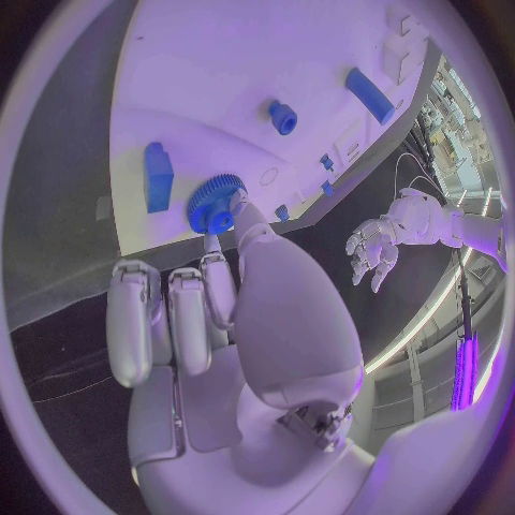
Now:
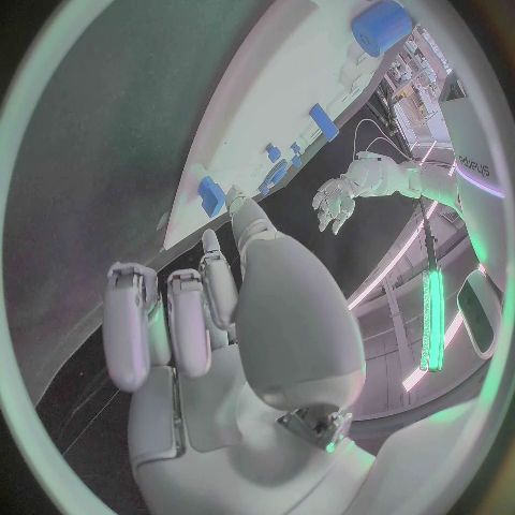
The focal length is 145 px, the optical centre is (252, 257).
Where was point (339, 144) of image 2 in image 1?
[375, 186]
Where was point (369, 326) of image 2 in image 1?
[386, 393]
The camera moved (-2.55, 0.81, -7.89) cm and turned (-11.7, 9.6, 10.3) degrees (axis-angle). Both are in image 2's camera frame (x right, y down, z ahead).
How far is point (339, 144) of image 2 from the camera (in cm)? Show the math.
Same point in image 1: (375, 186)
Lens distortion: too large to triangulate
Estimated depth ≈ 65.3 cm
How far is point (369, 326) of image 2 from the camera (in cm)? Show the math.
Same point in image 1: (386, 393)
Lens distortion: too large to triangulate
Estimated depth ≈ 221.6 cm
